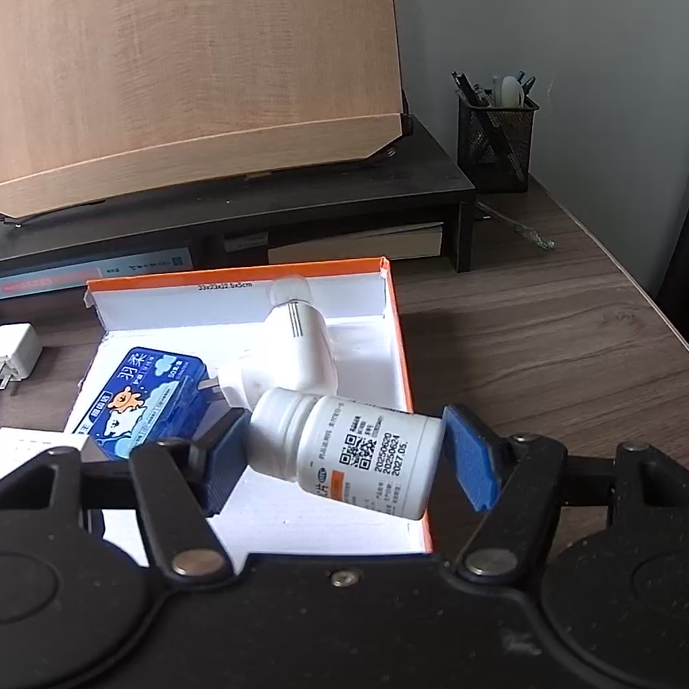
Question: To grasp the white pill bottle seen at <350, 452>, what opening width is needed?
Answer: Roughly 0.026m.

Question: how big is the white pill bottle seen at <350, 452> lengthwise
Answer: Roughly 0.048m.

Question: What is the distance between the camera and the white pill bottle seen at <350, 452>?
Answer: Roughly 0.118m.

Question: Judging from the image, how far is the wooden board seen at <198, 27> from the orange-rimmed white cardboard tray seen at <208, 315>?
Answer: Roughly 0.234m.

